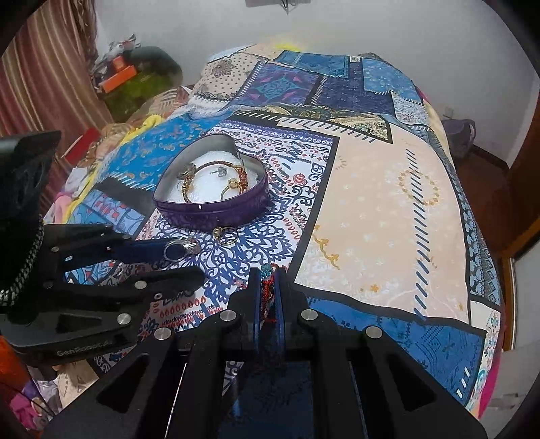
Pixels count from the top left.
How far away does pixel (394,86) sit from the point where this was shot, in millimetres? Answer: 418
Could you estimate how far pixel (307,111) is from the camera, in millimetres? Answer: 279
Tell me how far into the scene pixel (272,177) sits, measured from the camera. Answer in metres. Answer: 0.210
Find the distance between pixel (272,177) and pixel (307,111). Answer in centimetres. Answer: 15.1
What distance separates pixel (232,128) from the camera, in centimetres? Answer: 26.1
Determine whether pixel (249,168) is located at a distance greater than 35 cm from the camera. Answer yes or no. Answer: No.
